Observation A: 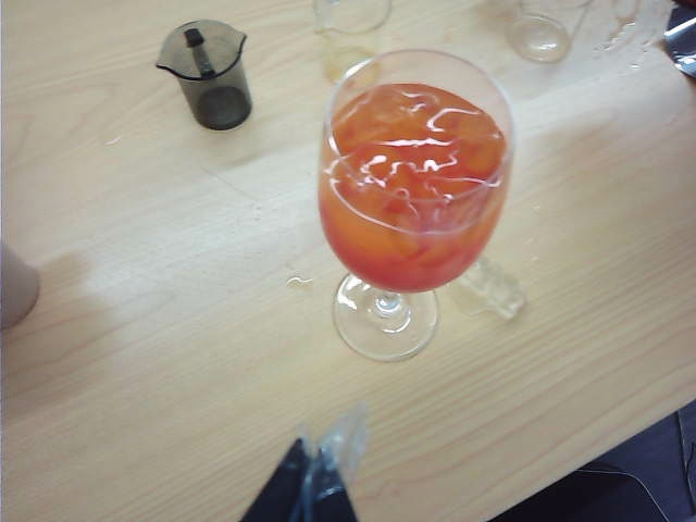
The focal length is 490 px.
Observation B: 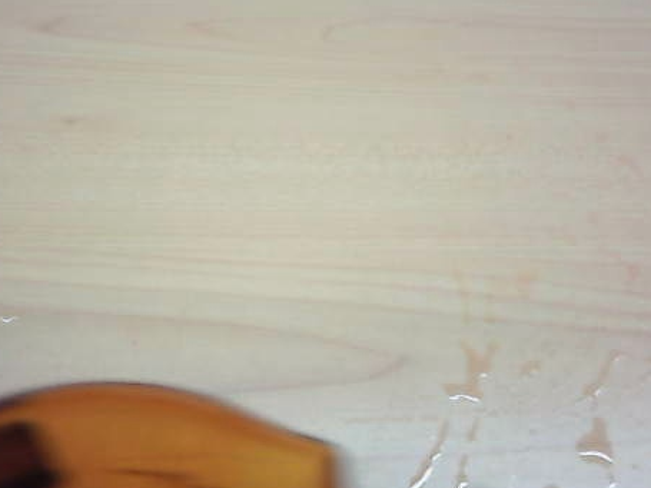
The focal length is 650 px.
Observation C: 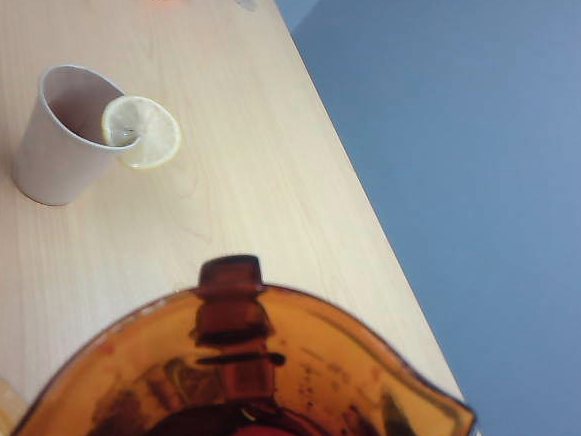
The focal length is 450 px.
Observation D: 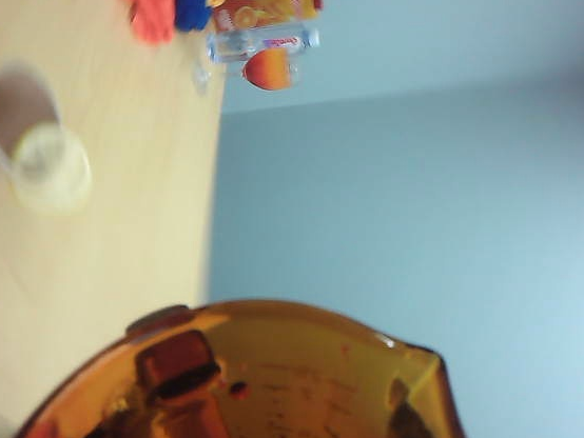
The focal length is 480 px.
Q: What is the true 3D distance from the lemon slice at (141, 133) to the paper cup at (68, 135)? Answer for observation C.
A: 2.2 inches
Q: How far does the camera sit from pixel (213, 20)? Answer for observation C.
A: 29.2 inches
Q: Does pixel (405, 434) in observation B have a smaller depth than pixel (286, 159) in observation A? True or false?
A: true
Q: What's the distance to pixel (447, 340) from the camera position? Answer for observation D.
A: 64.4 inches
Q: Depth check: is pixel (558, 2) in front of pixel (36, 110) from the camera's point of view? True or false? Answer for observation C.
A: false
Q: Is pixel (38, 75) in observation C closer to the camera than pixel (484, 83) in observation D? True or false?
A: true
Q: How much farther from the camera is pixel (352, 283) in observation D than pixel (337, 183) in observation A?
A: 65.7 inches
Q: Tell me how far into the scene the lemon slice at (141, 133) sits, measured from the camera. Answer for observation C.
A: 13.6 inches
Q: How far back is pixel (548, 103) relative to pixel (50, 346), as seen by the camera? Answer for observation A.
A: 3.5 inches
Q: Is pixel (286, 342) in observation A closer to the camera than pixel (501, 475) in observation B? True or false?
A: false
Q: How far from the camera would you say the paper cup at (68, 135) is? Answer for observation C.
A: 11.9 inches
